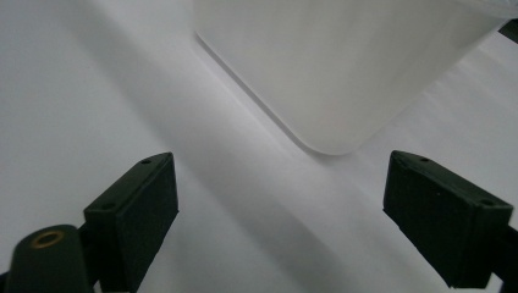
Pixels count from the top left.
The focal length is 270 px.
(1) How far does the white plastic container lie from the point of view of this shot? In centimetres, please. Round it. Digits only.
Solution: 10
